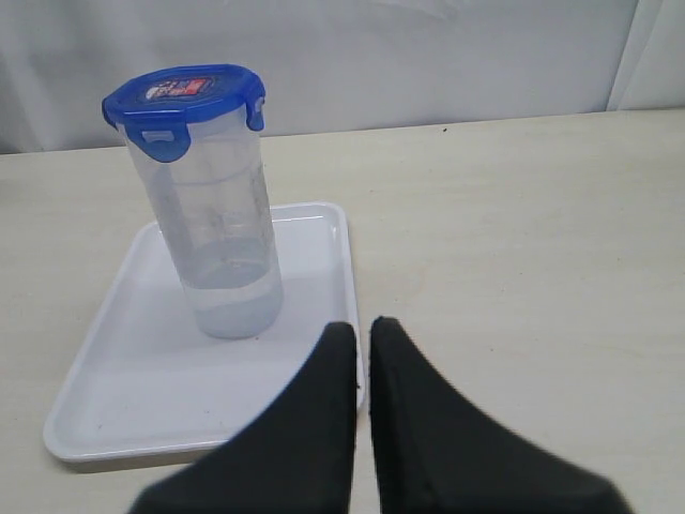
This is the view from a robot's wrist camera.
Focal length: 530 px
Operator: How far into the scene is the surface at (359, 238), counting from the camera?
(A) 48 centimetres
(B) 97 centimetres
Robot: A
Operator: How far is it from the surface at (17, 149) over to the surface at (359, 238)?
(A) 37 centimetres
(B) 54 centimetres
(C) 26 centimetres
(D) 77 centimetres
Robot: B
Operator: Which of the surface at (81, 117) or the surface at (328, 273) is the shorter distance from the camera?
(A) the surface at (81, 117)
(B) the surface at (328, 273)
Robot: B
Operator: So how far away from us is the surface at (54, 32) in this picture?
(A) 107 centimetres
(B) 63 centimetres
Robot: B
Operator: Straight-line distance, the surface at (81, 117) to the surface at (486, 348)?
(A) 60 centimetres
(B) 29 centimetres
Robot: A
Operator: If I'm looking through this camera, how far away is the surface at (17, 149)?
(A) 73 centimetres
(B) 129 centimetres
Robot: A
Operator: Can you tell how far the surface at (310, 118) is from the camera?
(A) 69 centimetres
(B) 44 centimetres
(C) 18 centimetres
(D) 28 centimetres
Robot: A
